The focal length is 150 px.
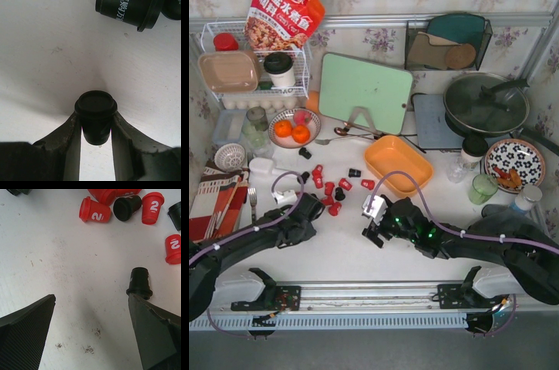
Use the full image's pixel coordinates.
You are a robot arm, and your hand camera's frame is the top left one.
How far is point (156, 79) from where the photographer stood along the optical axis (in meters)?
0.14

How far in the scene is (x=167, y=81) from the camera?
0.14 meters

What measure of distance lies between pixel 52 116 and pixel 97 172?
0.09 m

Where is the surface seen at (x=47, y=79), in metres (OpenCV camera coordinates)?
(-0.040, -0.011, 0.139)

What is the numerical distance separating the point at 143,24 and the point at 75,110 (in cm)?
8.4

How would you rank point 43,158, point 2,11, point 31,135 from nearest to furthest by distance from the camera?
point 43,158 → point 2,11 → point 31,135

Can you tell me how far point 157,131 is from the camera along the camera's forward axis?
16.2 centimetres

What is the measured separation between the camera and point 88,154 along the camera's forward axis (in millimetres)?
169

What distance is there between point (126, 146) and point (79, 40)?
93 millimetres

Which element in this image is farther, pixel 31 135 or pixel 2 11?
pixel 31 135

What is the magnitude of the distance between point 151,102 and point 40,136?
0.402 ft

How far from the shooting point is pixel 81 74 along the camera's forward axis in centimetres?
13.9

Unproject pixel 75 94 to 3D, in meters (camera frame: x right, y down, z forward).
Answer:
(-0.015, 0.004, 0.145)

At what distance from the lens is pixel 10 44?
0.13 m

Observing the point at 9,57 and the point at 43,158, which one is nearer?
the point at 43,158

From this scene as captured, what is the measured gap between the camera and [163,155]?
42 millimetres

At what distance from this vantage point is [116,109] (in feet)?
0.41
